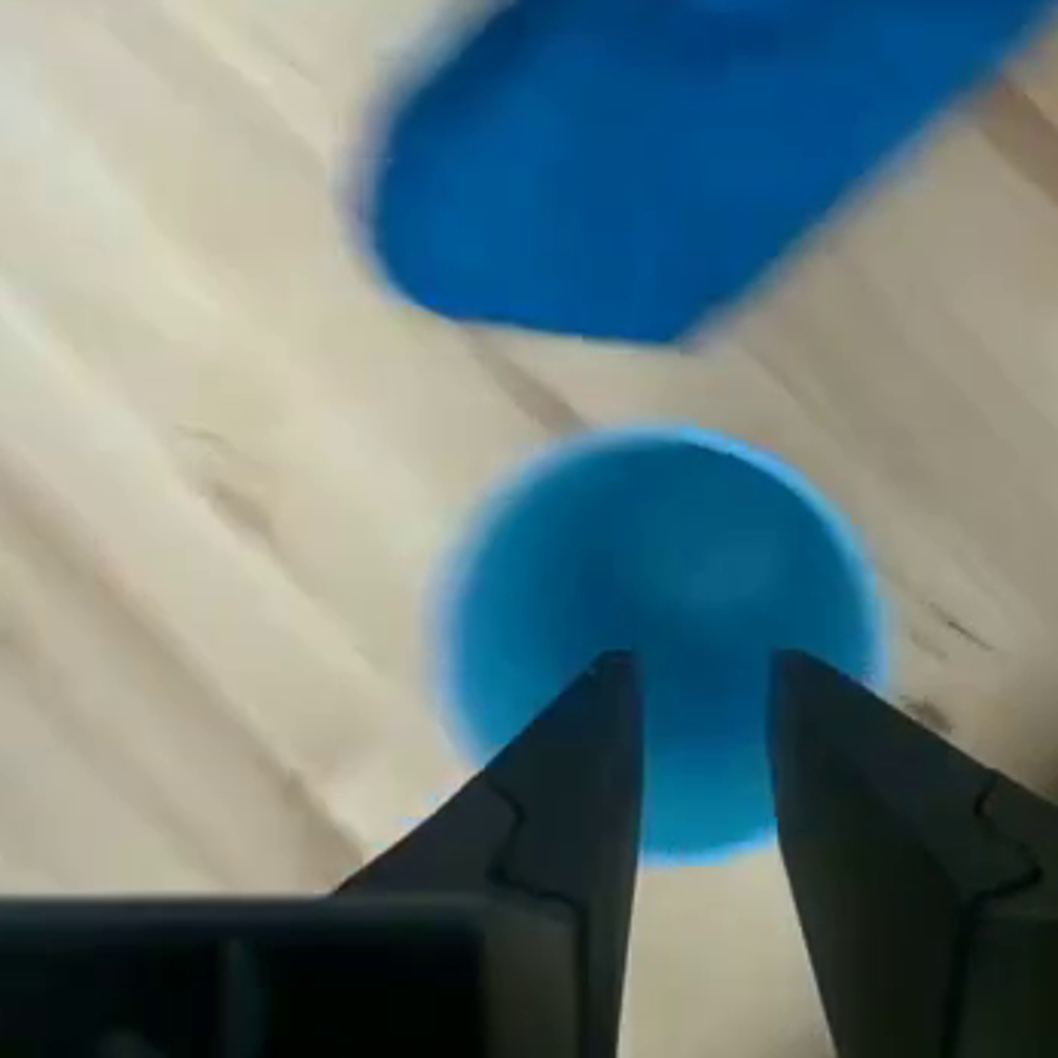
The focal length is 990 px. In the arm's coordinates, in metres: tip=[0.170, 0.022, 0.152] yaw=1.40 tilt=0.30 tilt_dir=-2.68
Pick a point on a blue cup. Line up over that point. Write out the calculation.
Blue cup: pixel (687, 589)
Going straight down, the gripper lands at: (773, 520)
Error right in the image ≈ -0.021 m
Error up in the image ≈ -0.018 m
Image right, in the arm's axes = (cos(yaw), sin(yaw)) = (cos(1.40), sin(1.40)) = (0.170, 0.985)
Image up, in the arm's axes = (-sin(yaw), cos(yaw)) = (-0.985, 0.170)
Move = error right * image right + error up * image up = -0.021 * (0.170, 0.985) + (-0.018) * (-0.985, 0.170) = (0.014, -0.024) m
New position = tip + move = (0.170, 0.022) + (0.014, -0.024) = (0.184, -0.002) m
Length of the move = sqrt(0.014^2 + (-0.024)^2) = 0.028 m
Already lined up (within 0.02 m)? 0.028 >= 0.02, so no
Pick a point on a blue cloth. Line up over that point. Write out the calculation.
Blue cloth: pixel (663, 111)
Going straight down, the gripper lands at: (773, 520)
Error right in the image ≈ -0.029 m
Error up in the image ≈ 0.104 m
Image right, in the arm's axes = (cos(yaw), sin(yaw)) = (cos(1.40), sin(1.40)) = (0.170, 0.985)
Image up, in the arm's axes = (-sin(yaw), cos(yaw)) = (-0.985, 0.170)
Move = error right * image right + error up * image up = -0.029 * (0.170, 0.985) + 0.104 * (-0.985, 0.170) = (-0.107, -0.011) m
New position = tip + move = (0.170, 0.022) + (-0.107, -0.011) = (0.063, 0.011) m
Length of the move = sqrt((-0.107)^2 + (-0.011)^2) = 0.108 m
Already lined up (within 0.02 m)? 0.108 >= 0.02, so no
